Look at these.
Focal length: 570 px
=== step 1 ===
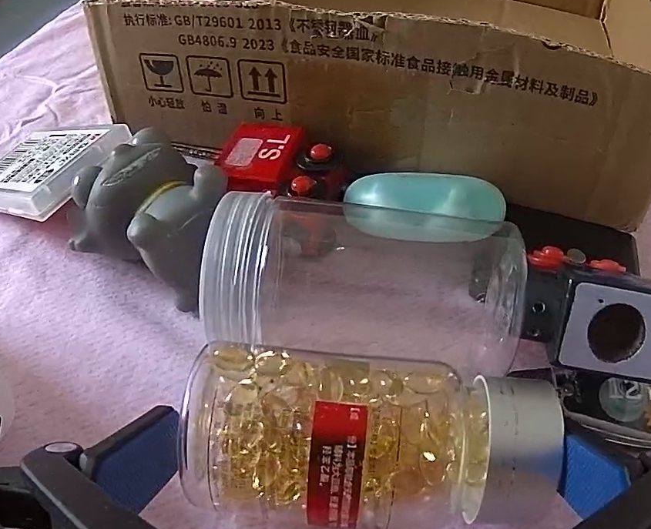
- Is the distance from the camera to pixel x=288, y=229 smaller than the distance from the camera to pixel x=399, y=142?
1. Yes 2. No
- 1.
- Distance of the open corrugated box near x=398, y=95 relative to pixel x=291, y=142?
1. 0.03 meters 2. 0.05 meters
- 2.
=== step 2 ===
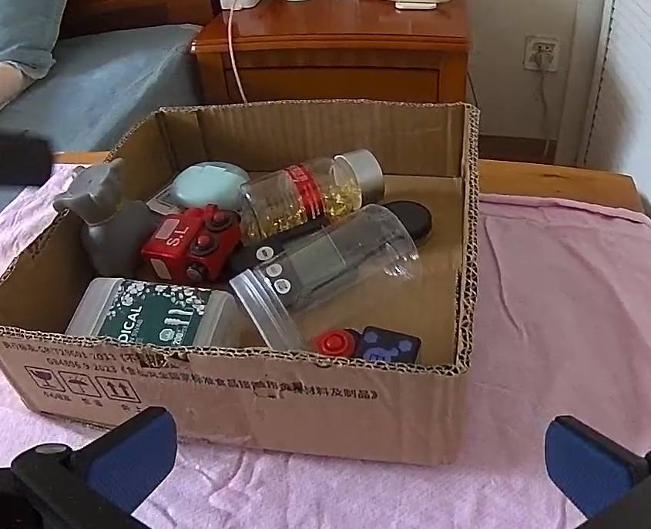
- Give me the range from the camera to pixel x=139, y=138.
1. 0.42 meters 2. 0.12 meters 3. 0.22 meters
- 1.
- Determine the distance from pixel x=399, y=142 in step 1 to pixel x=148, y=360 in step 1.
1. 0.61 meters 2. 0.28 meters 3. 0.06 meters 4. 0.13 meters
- 4.
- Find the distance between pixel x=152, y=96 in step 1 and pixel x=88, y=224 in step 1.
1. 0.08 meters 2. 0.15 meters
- 1.
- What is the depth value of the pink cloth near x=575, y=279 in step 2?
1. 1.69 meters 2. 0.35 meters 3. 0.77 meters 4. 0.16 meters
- 2.
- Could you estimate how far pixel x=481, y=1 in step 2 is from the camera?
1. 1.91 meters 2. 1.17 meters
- 2.
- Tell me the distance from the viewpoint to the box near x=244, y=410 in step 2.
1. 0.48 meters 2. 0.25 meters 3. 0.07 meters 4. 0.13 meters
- 2.
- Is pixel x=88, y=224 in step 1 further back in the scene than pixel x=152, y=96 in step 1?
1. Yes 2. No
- 2.
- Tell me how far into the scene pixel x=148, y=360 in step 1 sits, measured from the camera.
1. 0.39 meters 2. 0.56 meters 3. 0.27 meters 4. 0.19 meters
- 4.
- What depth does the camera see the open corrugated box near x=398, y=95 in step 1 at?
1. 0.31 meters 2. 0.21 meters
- 2.
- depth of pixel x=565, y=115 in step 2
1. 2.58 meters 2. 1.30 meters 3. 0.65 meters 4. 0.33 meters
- 2.
